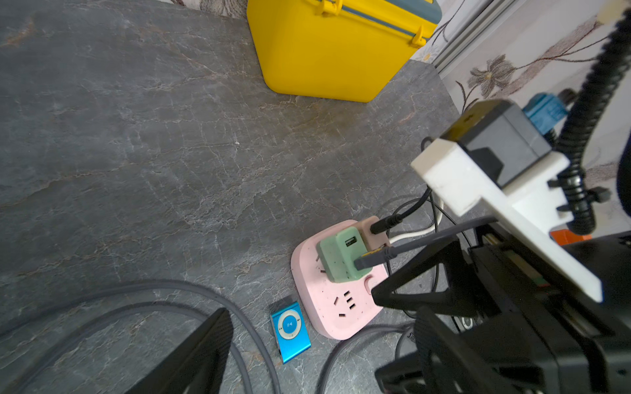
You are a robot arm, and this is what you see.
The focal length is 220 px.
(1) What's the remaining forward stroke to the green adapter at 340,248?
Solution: 0.086 metres
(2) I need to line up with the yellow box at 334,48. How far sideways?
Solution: right: 0.016 metres
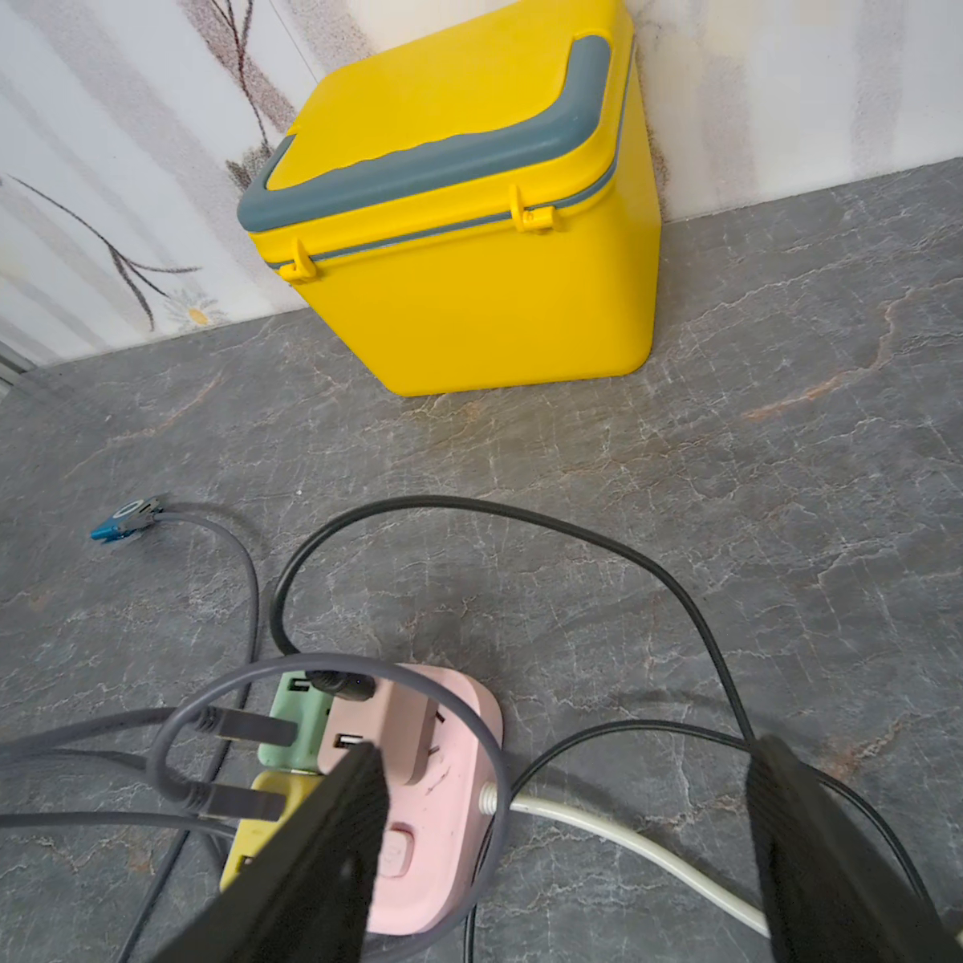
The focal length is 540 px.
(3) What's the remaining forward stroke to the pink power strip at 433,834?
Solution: 0.076 metres
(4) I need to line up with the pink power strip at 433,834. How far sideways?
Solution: left: 0.052 metres
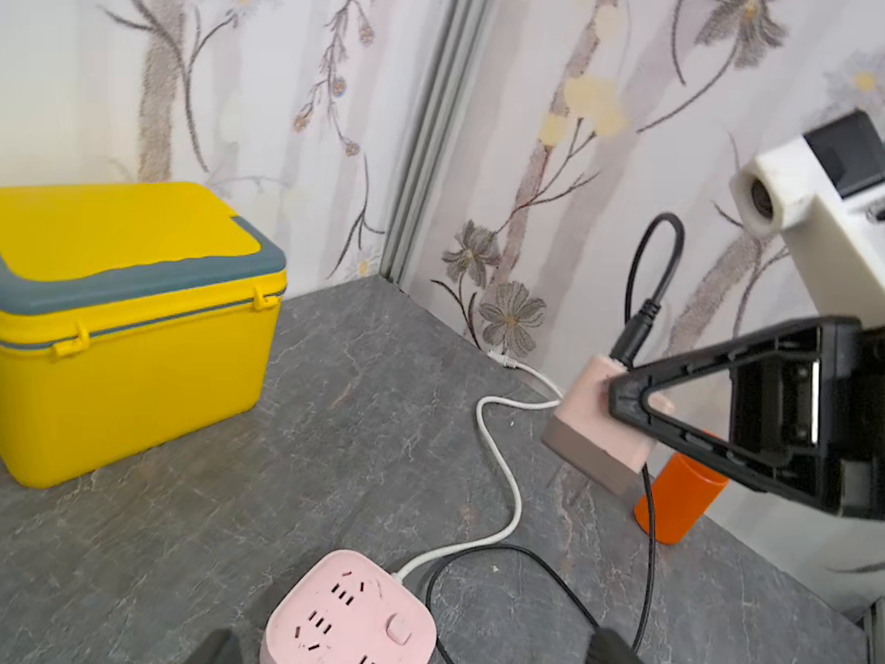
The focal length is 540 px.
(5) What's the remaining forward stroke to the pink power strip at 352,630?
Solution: 0.181 metres
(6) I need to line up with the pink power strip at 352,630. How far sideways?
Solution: left: 0.035 metres
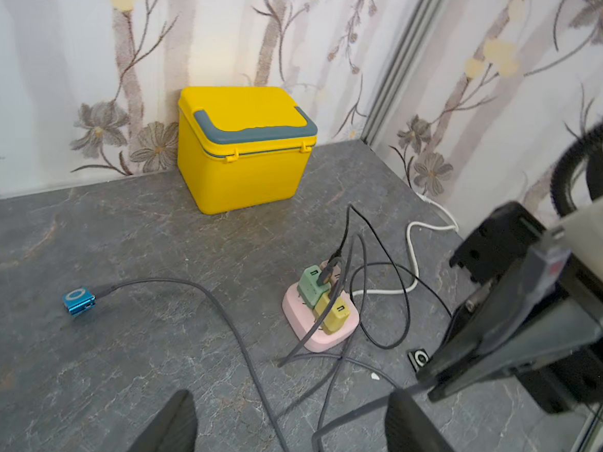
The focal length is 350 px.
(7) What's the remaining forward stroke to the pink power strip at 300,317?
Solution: 0.316 metres
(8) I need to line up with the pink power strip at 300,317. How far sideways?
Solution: right: 0.021 metres
